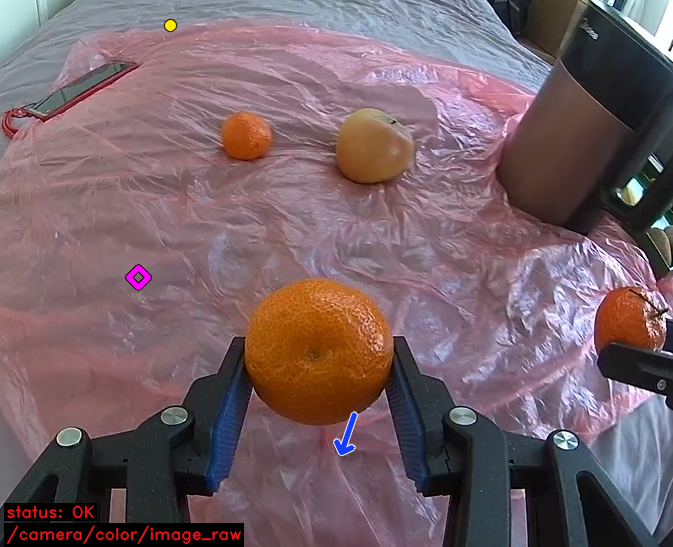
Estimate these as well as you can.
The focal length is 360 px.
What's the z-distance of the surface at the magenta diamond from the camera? approx. 0.208 metres
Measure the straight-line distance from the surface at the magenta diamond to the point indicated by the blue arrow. approx. 0.161 metres
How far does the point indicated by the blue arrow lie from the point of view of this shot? approx. 0.171 metres
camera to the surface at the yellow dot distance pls approx. 0.470 metres
